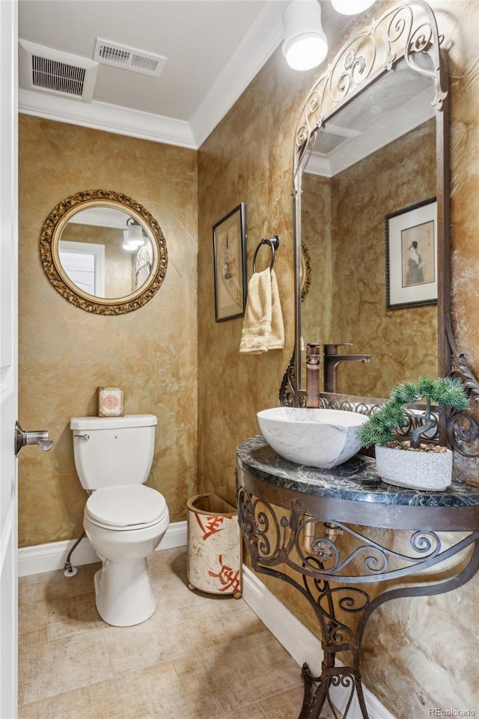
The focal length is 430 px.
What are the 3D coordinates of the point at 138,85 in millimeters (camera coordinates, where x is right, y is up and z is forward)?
(-535, 1455, 2301)

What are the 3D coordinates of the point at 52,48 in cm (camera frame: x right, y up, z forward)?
(-87, 144, 201)

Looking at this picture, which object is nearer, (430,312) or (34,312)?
(430,312)

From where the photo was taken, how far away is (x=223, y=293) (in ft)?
7.68

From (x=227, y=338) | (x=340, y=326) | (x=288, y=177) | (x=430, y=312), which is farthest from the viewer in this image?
(x=227, y=338)

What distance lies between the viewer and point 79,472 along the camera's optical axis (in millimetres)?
2291

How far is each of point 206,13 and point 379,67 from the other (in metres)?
0.99

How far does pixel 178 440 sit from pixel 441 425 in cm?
190

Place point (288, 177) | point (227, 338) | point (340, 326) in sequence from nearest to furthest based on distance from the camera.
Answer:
point (340, 326)
point (288, 177)
point (227, 338)

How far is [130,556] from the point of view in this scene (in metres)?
1.85

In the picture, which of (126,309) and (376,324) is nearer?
(376,324)

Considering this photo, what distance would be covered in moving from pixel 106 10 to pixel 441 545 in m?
2.32

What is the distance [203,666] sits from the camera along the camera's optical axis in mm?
1632

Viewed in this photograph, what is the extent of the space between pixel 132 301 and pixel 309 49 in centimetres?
162

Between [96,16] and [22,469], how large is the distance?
2.19 m

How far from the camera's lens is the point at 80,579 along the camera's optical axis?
229 cm

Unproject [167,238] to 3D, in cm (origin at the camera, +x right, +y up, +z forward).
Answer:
(-45, 75, 270)

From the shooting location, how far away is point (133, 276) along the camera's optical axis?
8.49 ft

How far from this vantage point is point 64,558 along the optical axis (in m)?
2.40

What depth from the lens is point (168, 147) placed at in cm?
269

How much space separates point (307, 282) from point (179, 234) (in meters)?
1.39

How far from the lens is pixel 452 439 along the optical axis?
104 centimetres

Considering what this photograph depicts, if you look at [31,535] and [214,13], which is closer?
[214,13]
